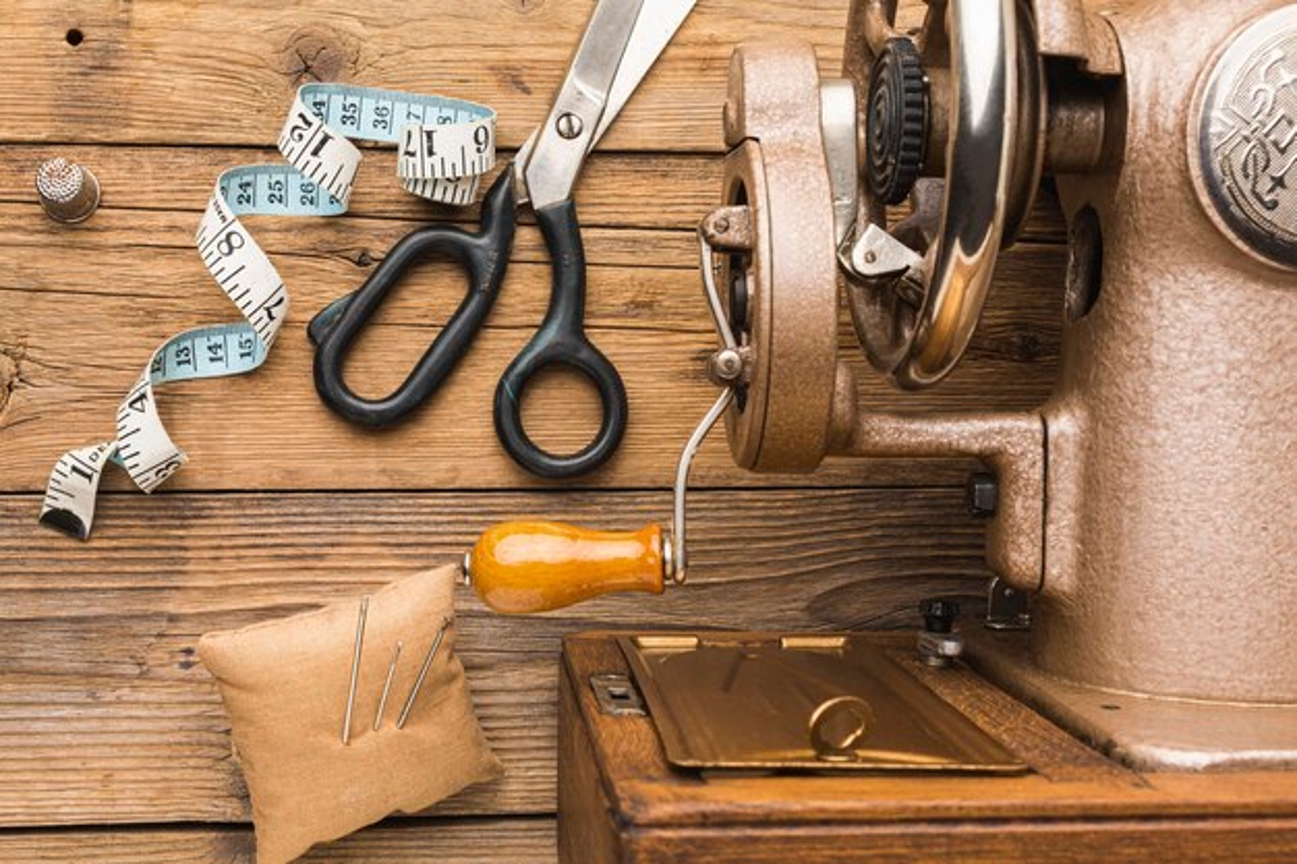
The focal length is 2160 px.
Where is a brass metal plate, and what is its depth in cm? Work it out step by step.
Pixel: (784, 705)
Endpoints: (635, 676), (1024, 767)
Span in pixels = √((1024 - 635)² + (767 - 676)²) = 400 px
Real span ≈ 12.1 cm
Distance from the camera = focal length × real span / span in pixels = 2160 × 12.1 / 400 = 65.3 cm
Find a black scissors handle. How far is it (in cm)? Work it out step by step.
Pixel: (562, 353)
Endpoints: (558, 477), (566, 199)
Span in pixels = √((566 - 558)² + (477 - 199)²) = 278 px
Real span ≈ 9.7 cm
Distance from the camera = focal length × real span / span in pixels = 2160 × 9.7 / 278 = 75.4 cm
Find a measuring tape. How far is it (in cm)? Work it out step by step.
Pixel: (253, 280)
Endpoints: (42, 521), (419, 98)
Span in pixels = √((419 - 42)² + (521 - 98)²) = 567 px
Real span ≈ 19.5 cm
Distance from the camera = focal length × real span / span in pixels = 2160 × 19.5 / 567 = 74.3 cm
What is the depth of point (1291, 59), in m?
0.632
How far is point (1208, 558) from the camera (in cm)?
64.3
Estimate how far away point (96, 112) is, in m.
0.758
